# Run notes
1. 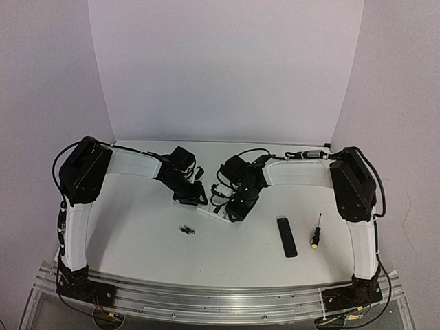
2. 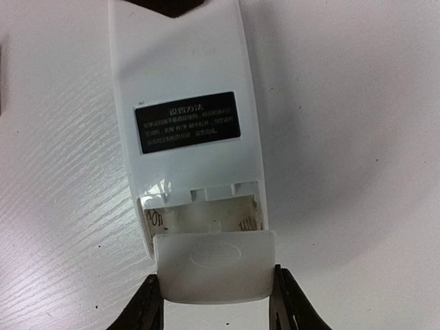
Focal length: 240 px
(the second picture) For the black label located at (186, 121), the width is 1.7cm.
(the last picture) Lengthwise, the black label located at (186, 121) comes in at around 3.7cm.
